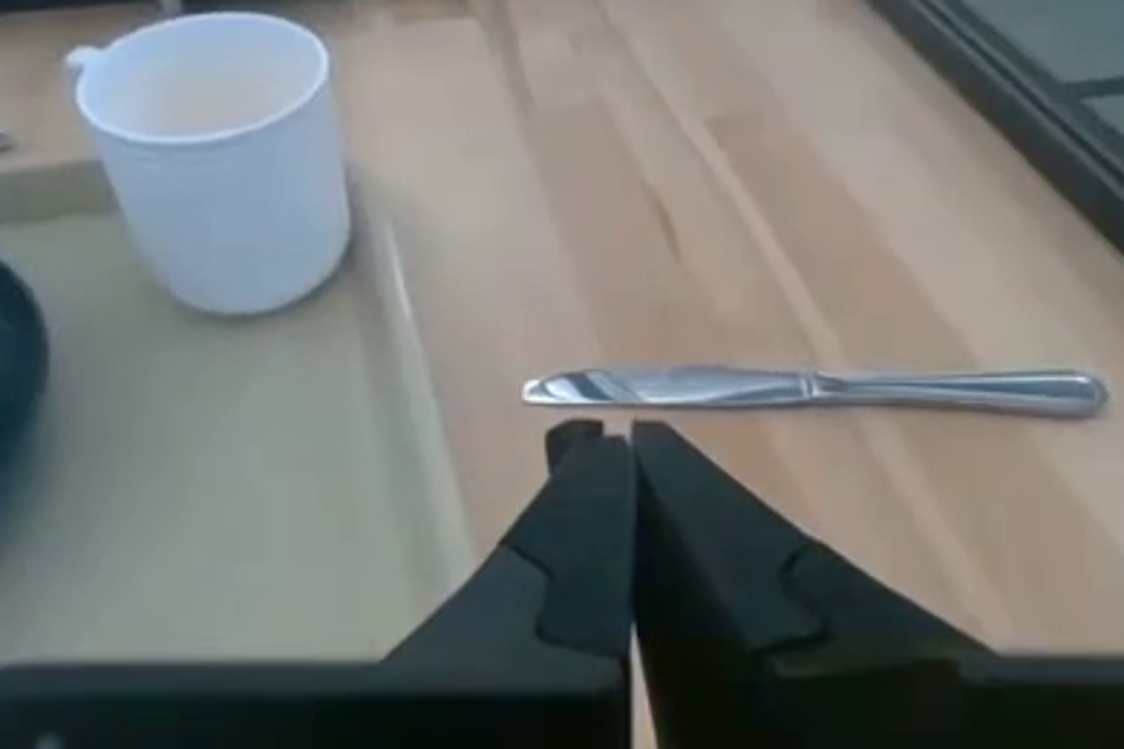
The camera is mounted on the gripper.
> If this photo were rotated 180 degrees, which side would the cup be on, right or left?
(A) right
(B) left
(A) right
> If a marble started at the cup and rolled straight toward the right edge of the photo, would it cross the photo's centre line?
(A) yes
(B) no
(A) yes
